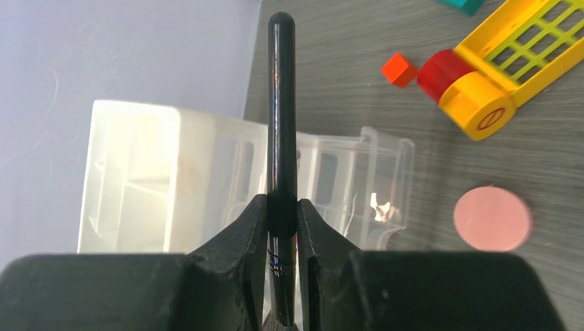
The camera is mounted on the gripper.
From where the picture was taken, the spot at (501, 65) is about 25.6 cm away.
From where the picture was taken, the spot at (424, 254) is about 3.4 cm away.
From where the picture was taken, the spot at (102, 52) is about 49.2 cm away.
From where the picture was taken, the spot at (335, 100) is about 40.7 cm away.
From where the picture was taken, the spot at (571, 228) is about 22.0 cm away.
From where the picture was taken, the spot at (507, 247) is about 23.6 cm away.
